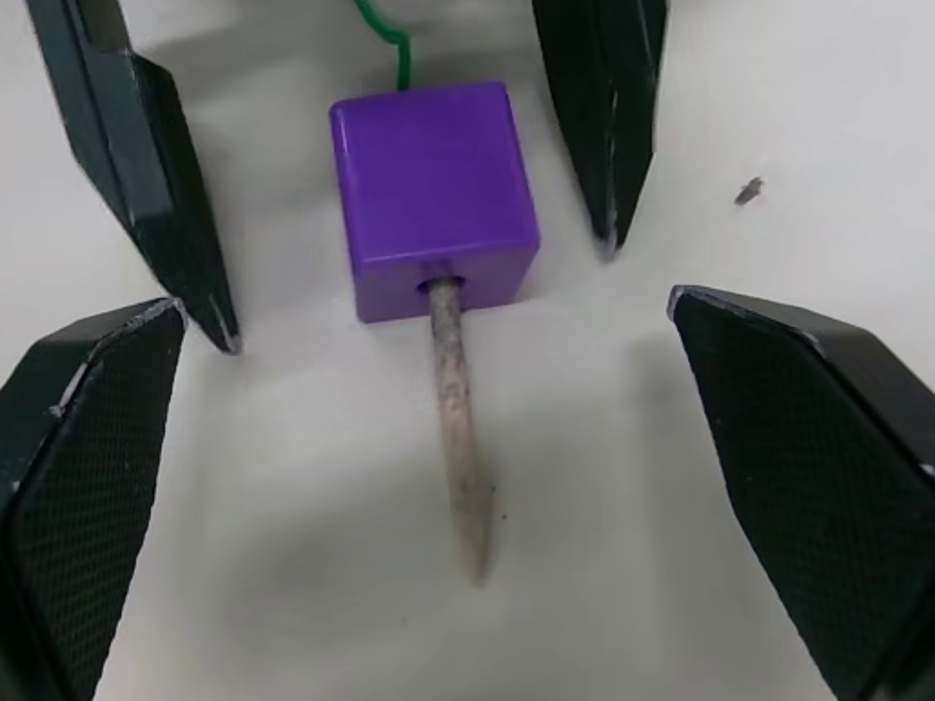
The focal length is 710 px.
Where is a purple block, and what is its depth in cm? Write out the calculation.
Position in the image: (431, 177)
Opposite edges: (422, 91), (448, 275)
Span in the image = sqrt((448 - 422)^2 + (275 - 91)^2) = 186 px
Actual span: about 2.9 cm
Distance = focal length * actual span / span in the image = 710 * 2.9 / 186 = 11.1 cm
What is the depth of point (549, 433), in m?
0.12
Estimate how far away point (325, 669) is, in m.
0.10
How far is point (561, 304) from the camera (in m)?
0.12
